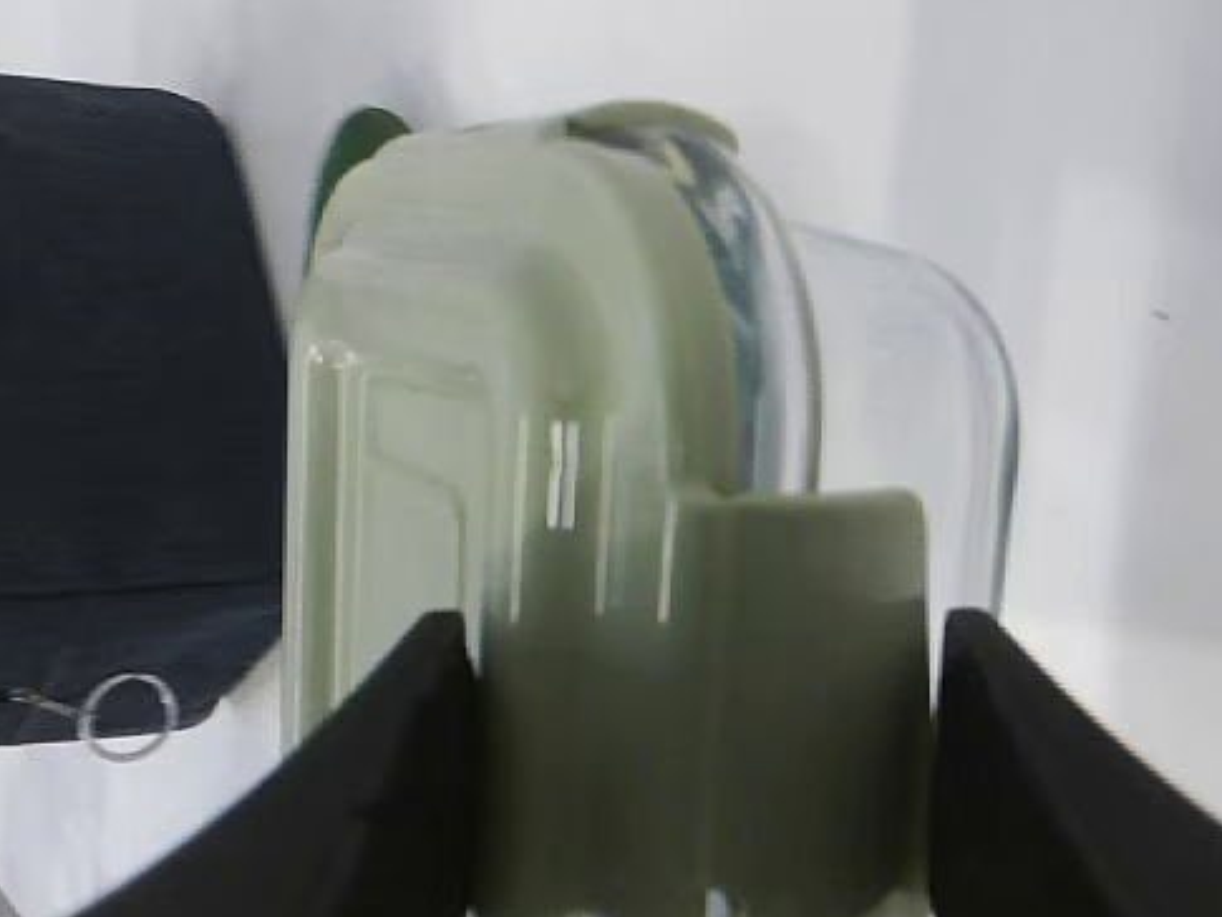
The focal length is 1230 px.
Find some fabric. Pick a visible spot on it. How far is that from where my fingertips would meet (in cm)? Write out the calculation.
Where the fingertips would meet: pixel (699, 694), depth ≈ 12.1 cm
Fabric: pixel (91, 356), depth ≈ 41.7 cm
Forward = object depth − fingertip depth = 41.7 − 12.1 = 29.6 cm
Right of the fingertips ≈ -20.6 cm
Down from the fingertips ≈ -5.2 cm
Distance = √(forward² + right² + down²) = √(29.6² + (-20.6)² + (-5.2)²) = 36.4 cm
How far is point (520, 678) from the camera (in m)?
0.111
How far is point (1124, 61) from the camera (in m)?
0.223
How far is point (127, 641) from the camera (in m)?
0.416
